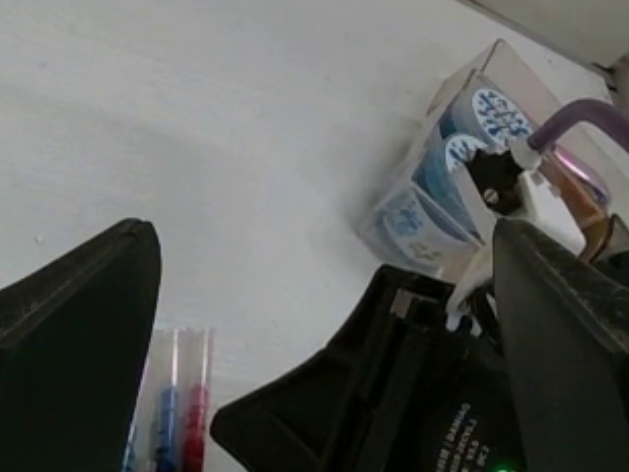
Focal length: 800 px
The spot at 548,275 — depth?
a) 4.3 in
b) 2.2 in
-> a) 4.3 in
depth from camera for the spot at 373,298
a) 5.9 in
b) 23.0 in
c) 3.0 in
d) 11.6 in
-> d) 11.6 in
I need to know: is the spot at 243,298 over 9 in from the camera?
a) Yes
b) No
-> a) Yes
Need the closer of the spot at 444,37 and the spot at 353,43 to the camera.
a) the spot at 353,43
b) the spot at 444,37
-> a) the spot at 353,43
